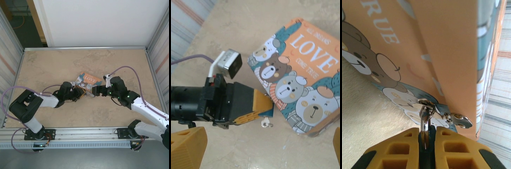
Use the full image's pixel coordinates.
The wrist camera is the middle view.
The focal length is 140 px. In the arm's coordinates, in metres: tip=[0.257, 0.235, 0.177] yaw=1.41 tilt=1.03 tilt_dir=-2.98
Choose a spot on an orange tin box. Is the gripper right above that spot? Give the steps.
Orange tin box: at (322, 70)
Going straight down, the gripper lands at: (317, 146)
Error right in the picture: about 0.034 m
Error up in the picture: about 0.092 m
Picture right, in the arm's axes = (cos(yaw), sin(yaw)) = (cos(1.41), sin(1.41)) = (0.160, 0.987)
Picture up, in the arm's axes = (-sin(yaw), cos(yaw)) = (-0.987, 0.160)
Move = error right * picture right + error up * picture up = 0.034 * (0.160, 0.987) + 0.092 * (-0.987, 0.160) = (-0.085, 0.048) m
Goal = tip + move = (0.257, 0.235) + (-0.085, 0.048) = (0.172, 0.283) m
Length of the move = sqrt((-0.085)^2 + 0.048^2) = 0.098 m
Lined up (within 0.02 m)? 0.098 >= 0.02, so no
